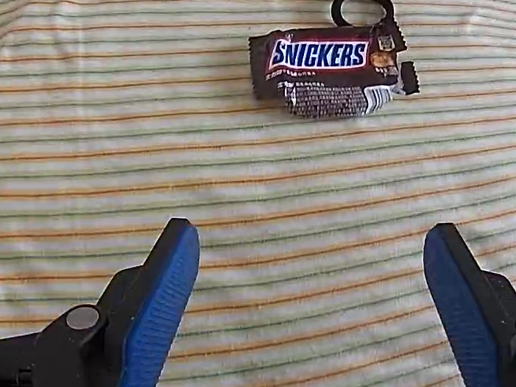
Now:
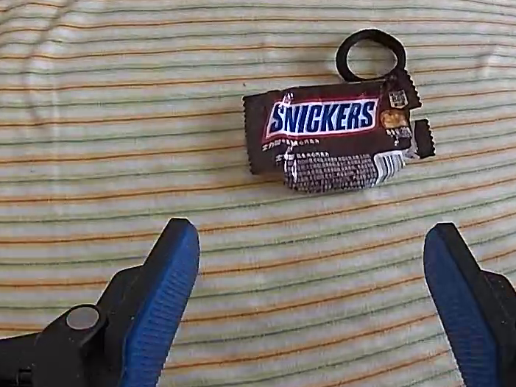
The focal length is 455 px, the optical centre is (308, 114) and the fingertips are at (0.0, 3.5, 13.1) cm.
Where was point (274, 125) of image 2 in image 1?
[276, 58]
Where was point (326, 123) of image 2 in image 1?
[322, 59]
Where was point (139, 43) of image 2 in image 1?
out of view
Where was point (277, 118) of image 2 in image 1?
[278, 52]
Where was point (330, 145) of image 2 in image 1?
[325, 77]
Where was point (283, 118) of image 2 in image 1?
[284, 53]
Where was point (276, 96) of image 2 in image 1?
[278, 35]
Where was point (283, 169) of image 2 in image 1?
[284, 95]
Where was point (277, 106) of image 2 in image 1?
[279, 43]
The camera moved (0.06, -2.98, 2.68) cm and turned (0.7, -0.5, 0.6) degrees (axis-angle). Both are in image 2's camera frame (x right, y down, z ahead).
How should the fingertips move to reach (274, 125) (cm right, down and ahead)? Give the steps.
Same point in image 1: (276, 58)
Lens distortion: small
Without the rotation = (276, 58) rotated by (-0.7, 0.5, -0.6) degrees = (279, 64)
Shift in y = 64 - 125 = -61 px
Pixels from centre = 64 - 114 = -50 px
Depth = (focal length * move down - pixels from centre * move ahead) / shift = (455 * (-2.98) - (-50) * 2.68) / (-61) = (-1355.9 - (-134)) / (-61) = -1221.9 / (-61) = 20.0 cm
Right of the camera = (x - centre x) * depth / focal length = (274 - 308) * 20.0 / 455 = -1.5 cm
Down from the camera = (y - centre y) * depth / focal length = (125 - 114) * 20.0 / 455 = 0.5 cm
Offset = (right, down, depth) - fingertips = (-1.5, 0.5, 20.0) - (0.0, 3.5, 13.1) = (-1.5, -3.0, 6.9) cm
If I closed now, would that point be between the fingertips? no
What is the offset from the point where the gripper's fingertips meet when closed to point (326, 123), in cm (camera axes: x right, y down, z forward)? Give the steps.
Same point in image 1: (322, 59)
Lens distortion: small
Without the rotation = (322, 59) rotated by (-0.7, 0.5, -0.6) degrees = (325, 64)
Shift in y = 64 - 123 = -59 px
Pixels from centre = 64 - 114 = -50 px
Depth = (focal length * move down - pixels from centre * move ahead) / shift = (455 * (-2.98) - (-50) * 2.68) / (-59) = (-1355.9 - (-134)) / (-59) = -1221.9 / (-59) = 20.7 cm
Right of the camera = (x - centre x) * depth / focal length = (326 - 308) * 20.7 / 455 = 0.8 cm
Down from the camera = (y - centre y) * depth / focal length = (123 - 114) * 20.7 / 455 = 0.4 cm
Offset = (right, down, depth) - fingertips = (0.8, 0.4, 20.7) - (0.0, 3.5, 13.1) = (0.8, -3.1, 7.6) cm
If I closed now, would that point be between the fingertips? no
